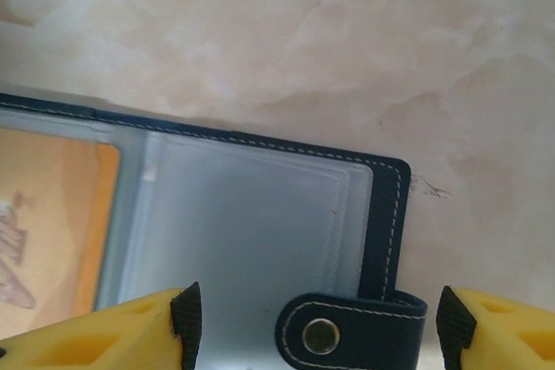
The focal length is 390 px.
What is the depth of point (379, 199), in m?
0.122
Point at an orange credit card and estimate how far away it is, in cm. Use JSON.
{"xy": [57, 181], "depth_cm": 11.5}
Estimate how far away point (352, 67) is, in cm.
12.6
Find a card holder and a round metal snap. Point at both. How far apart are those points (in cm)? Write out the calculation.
Card holder: at (284, 228), depth ≈ 11.7 cm
Round metal snap: at (322, 334), depth ≈ 10.5 cm
Difference across the image ≈ 2.9 cm
Depth difference = 11.7 − 10.5 = 1.2 cm
Straight-line distance = √(difference across the image² + depth difference²) = √(2.9² + 1.2²) = 3.1 cm
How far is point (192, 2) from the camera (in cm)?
12.7
